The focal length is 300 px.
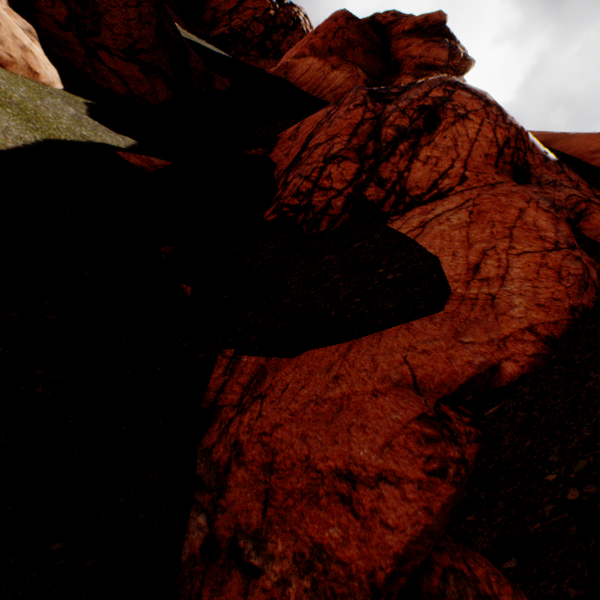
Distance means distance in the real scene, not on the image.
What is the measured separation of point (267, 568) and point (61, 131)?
8.00m

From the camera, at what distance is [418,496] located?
275 cm

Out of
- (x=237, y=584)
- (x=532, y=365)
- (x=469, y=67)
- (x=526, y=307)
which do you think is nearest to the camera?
(x=237, y=584)

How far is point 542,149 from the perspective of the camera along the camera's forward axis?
595cm

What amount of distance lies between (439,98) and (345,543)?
24.0ft

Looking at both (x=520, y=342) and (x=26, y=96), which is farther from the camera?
(x=26, y=96)

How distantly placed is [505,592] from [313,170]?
6.10 meters

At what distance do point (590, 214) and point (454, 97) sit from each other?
10.6 ft

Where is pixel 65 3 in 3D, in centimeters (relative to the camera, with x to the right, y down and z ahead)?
(-671, -848, 857)

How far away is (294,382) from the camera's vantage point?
3.62 m

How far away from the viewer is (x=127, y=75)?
947 centimetres

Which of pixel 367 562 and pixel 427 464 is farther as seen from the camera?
pixel 427 464

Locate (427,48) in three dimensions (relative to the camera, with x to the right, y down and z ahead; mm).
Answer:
(7432, -14618, 17422)

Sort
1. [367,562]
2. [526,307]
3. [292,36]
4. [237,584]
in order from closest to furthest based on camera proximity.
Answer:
[367,562] → [237,584] → [526,307] → [292,36]

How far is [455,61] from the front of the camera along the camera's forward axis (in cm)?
1738

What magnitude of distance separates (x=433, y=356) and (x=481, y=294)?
1251 mm

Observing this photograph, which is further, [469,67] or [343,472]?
[469,67]

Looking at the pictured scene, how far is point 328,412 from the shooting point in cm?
323

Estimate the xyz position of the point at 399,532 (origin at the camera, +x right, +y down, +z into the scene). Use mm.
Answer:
(864, 2008, 2596)

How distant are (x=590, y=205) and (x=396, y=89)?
4949 mm

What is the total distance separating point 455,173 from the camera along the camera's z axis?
5.44 metres

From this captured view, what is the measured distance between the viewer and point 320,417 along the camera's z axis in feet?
10.6

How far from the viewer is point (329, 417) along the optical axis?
320 cm
